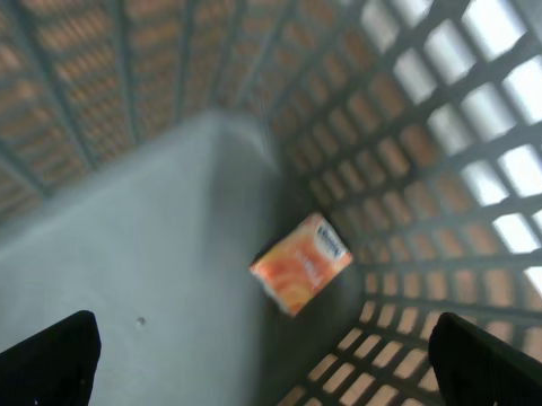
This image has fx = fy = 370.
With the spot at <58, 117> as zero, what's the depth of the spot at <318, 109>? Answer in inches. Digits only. 3.0
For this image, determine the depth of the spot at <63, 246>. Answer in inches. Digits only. 10.6
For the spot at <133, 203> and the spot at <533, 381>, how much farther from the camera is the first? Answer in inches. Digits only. 9.0
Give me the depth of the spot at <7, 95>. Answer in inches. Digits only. 6.0
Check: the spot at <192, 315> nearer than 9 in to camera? No.
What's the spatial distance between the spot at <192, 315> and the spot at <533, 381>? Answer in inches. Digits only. 10.2
